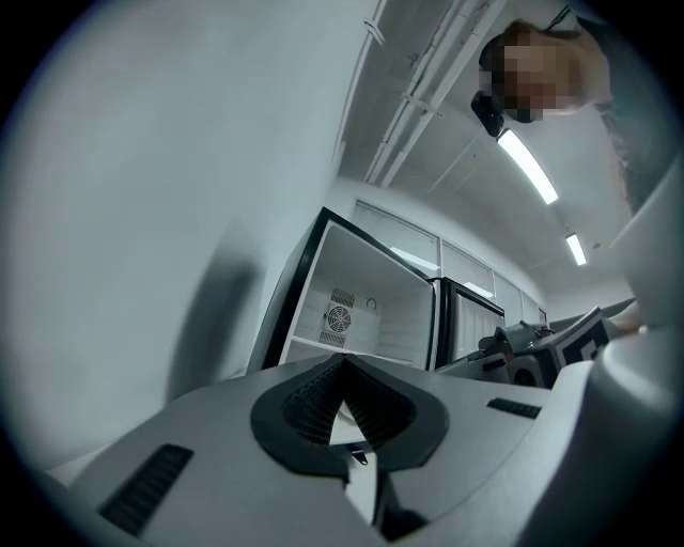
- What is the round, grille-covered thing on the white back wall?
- It is a fan behind a vented cover.
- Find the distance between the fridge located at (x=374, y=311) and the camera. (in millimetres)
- 593mm
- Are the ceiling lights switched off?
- No, they're on.
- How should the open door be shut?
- Push it gently, keeping the gripper clear.
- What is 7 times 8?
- Seven times eight is 56.
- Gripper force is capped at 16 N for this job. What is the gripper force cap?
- 16 N.
